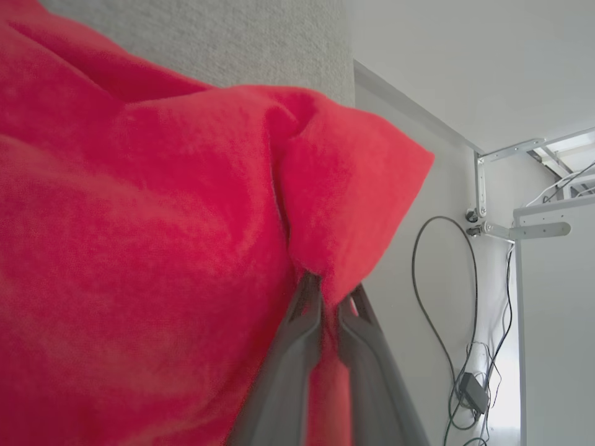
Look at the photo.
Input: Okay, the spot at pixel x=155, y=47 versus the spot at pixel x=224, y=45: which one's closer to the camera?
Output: spot at pixel x=155, y=47
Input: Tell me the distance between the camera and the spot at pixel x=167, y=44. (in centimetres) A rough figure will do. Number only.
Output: 15
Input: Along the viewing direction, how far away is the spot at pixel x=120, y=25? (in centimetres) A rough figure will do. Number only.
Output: 14
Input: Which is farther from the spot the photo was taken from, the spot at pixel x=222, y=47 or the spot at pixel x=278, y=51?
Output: spot at pixel x=278, y=51
